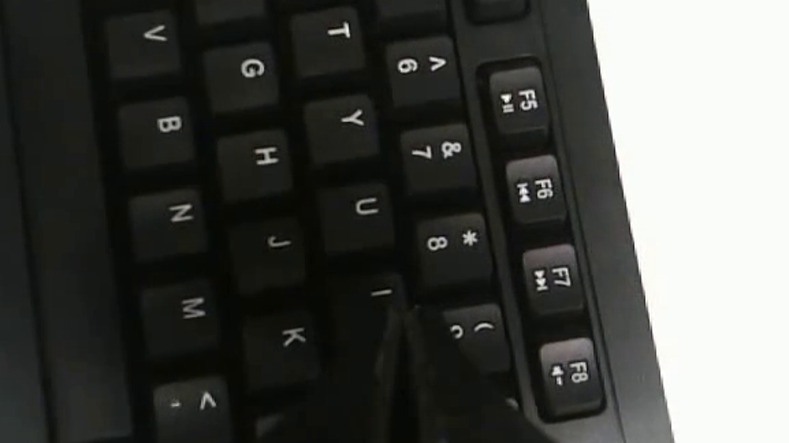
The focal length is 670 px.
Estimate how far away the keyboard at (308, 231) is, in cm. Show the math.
True span ≈ 12.5 cm
Opposite edges: (26, 231), (626, 231)
Span in pixels = 626 - 26 = 600 px
Distance from the camera = focal length × true span / span in pixels = 670 × 12.5 / 600 = 14.0 cm
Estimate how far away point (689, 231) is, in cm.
15.7
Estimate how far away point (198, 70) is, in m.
0.143
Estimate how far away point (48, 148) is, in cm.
14.1
